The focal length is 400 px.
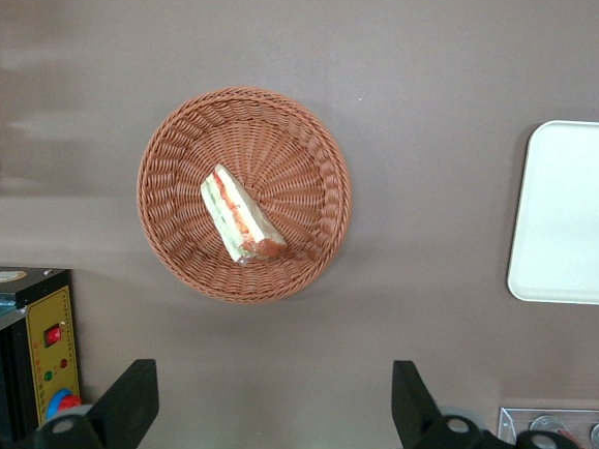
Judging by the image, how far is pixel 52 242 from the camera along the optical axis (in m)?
0.626

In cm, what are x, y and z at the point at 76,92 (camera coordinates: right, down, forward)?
(-32.1, -19.0, 58.8)

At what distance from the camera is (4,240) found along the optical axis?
62.9cm

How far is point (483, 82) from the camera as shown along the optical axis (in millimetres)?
556

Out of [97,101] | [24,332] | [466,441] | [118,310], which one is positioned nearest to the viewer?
[466,441]

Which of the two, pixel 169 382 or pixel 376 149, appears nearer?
pixel 376 149

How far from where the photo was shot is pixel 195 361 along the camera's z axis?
2.129 ft

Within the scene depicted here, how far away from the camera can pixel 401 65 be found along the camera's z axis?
1.832ft

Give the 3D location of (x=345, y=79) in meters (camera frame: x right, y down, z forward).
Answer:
(0.064, -0.203, 0.565)

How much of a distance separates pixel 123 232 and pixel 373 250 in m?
0.383

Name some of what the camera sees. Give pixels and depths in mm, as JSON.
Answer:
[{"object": "sandwich", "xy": [241, 215], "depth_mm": 506}]

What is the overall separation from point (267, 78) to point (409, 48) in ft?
0.655

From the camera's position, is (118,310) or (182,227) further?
(118,310)

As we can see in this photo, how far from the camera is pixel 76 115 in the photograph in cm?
59.3

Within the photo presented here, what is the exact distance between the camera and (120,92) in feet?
1.918

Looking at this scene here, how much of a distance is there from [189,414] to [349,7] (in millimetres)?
673

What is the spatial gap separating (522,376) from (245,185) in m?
0.530

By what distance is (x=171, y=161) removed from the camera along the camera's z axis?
57.3 centimetres
